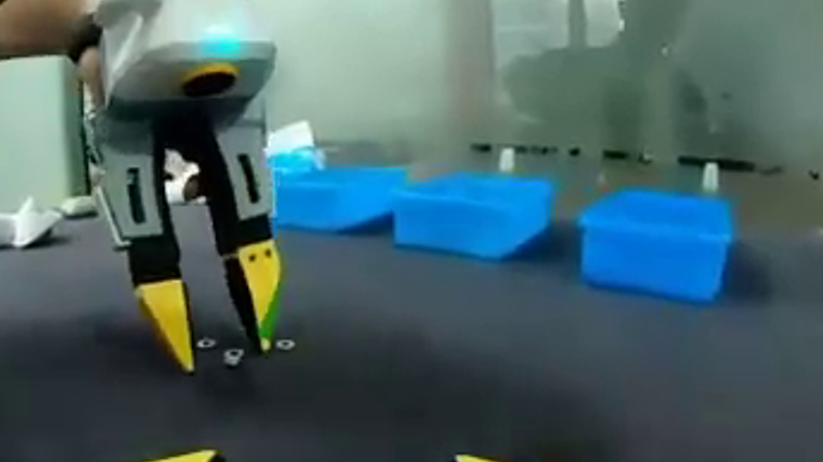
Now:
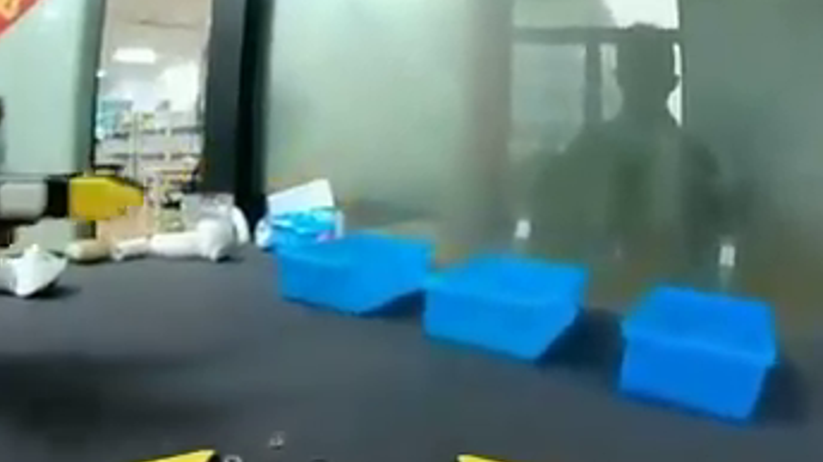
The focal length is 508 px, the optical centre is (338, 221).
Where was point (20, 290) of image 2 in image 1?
[17, 242]
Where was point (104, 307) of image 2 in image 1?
[96, 252]
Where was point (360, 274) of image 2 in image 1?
[336, 198]
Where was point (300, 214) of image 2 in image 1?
[282, 155]
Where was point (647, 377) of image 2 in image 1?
[607, 263]
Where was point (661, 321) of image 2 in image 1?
[621, 215]
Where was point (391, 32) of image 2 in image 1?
out of view
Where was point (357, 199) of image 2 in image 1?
[337, 139]
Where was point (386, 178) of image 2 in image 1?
[362, 116]
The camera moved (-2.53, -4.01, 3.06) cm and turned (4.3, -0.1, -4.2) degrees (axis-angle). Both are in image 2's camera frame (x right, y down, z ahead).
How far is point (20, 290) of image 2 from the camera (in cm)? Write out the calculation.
Match in image 1: (17, 242)
Lens distortion: too large to triangulate
Depth by eye ≈ 47.6 cm
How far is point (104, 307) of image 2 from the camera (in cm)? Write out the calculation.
Match in image 1: (96, 252)
Lens distortion: too large to triangulate
Depth by eye ≈ 47.7 cm
